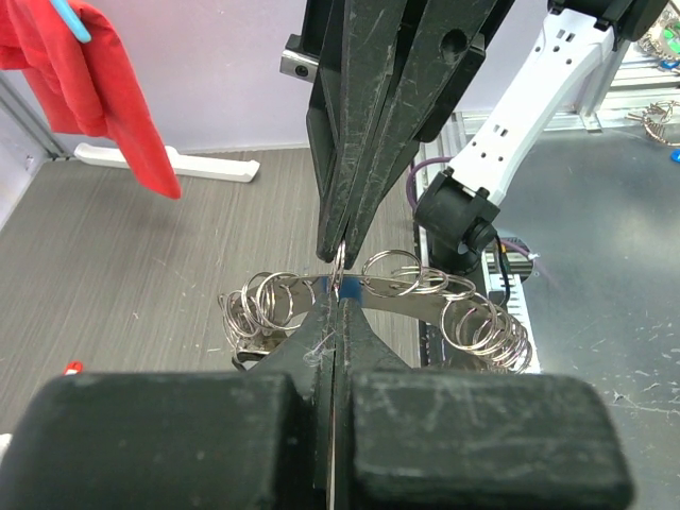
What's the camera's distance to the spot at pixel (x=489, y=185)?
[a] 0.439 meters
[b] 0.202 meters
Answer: a
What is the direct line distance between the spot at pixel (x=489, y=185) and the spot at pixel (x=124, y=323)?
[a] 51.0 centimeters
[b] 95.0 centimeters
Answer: a
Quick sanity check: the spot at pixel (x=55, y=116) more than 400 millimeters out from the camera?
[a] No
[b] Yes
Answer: b
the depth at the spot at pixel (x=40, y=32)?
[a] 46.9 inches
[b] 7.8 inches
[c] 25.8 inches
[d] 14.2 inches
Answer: d
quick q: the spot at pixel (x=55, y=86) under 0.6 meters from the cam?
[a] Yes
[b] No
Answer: a
